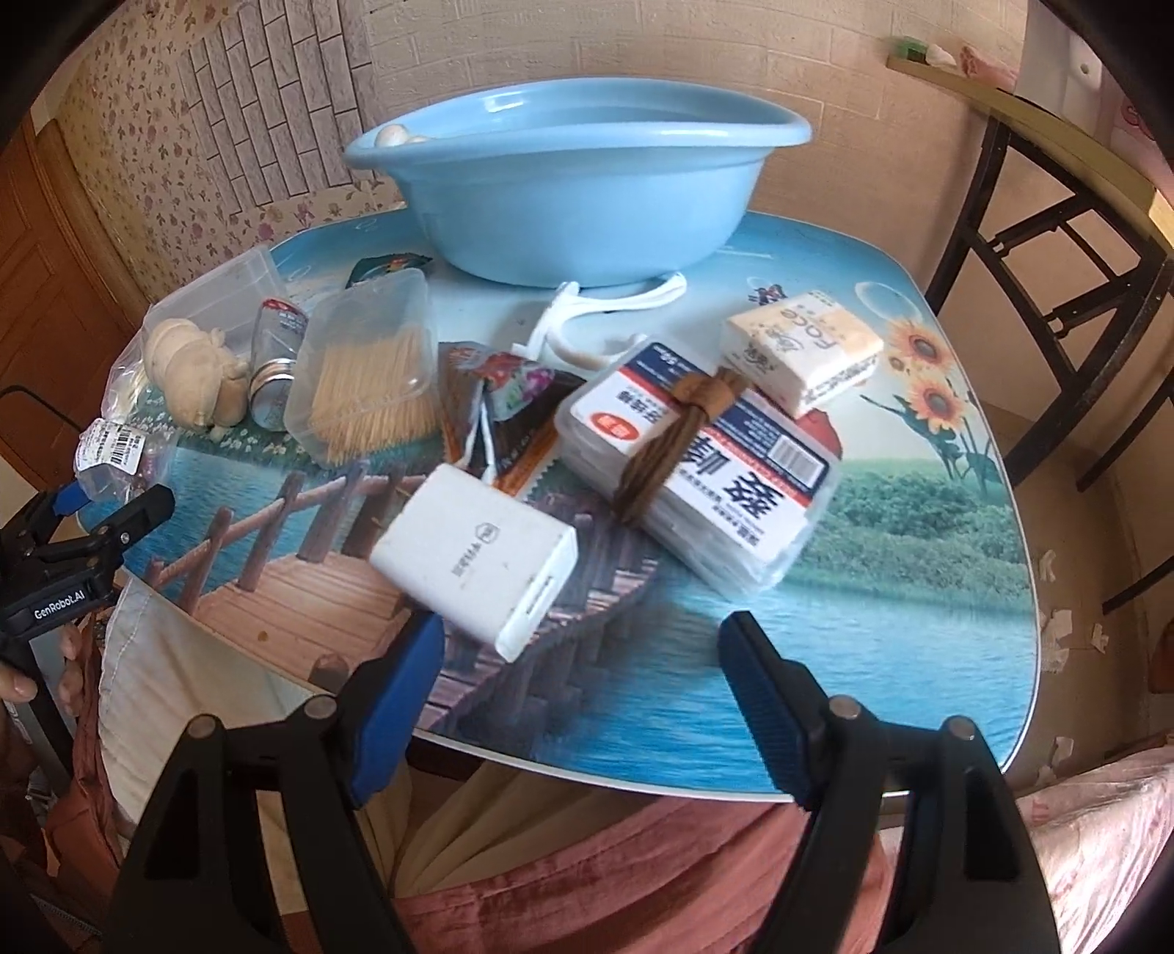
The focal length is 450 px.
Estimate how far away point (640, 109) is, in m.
0.245
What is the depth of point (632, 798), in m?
0.119
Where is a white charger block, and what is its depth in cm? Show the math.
Location: (486, 561)
Opposite edges: (439, 613), (514, 500)
Span in the image = √((514 − 439)² + (613 − 500)²) = 136 px
True span ≈ 3.6 cm
Depth = focal length × true span ÷ span in the image = 450 × 3.6 ÷ 136 = 11.9 cm
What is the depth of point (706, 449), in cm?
12.1
